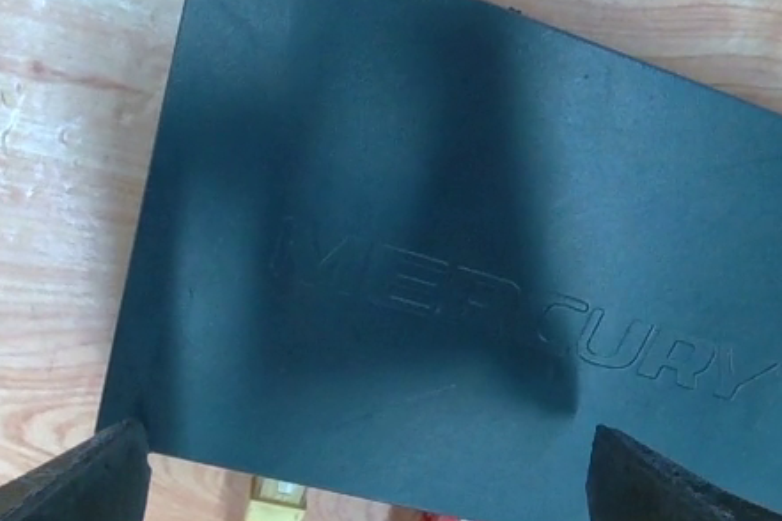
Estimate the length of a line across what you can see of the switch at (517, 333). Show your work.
True size ≈ 9.7 cm
Edges: (454, 514), (616, 54)
Apparent size = sqrt((616 - 454)^2 + (514 - 54)^2) = 488 px
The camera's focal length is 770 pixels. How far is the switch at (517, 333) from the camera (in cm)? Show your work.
Distance = focal length * true size / apparent size = 770 * 9.7 / 488 = 15.3 cm
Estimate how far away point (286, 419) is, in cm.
15.3
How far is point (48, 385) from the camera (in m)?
0.174
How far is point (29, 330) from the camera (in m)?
0.167
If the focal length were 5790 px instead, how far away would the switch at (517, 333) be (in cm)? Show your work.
Distance = focal length * true size / apparent size = 5790 * 9.7 / 488 = 115.1 cm
